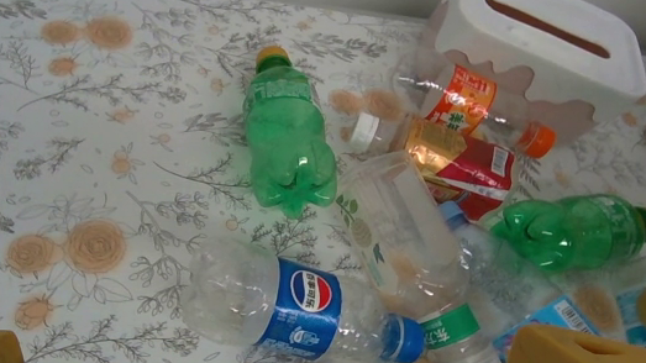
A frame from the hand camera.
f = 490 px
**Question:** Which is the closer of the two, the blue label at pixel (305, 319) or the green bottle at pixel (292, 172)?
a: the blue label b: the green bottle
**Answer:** a: the blue label

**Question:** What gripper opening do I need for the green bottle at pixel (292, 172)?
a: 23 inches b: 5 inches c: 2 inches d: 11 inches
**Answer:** c: 2 inches

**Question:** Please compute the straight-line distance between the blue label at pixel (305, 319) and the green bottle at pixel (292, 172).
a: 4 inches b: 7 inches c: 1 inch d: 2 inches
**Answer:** a: 4 inches

